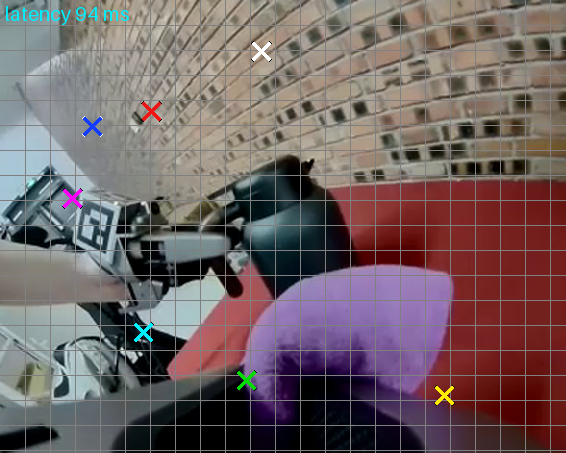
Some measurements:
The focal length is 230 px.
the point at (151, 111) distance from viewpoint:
125.9 centimeters.
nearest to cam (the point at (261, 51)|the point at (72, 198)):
The point at (261, 51).
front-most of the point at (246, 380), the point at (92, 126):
The point at (246, 380).
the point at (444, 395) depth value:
17.7 centimeters.
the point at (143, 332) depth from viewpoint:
61.7 centimeters.
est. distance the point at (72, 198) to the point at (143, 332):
595.8 centimeters.
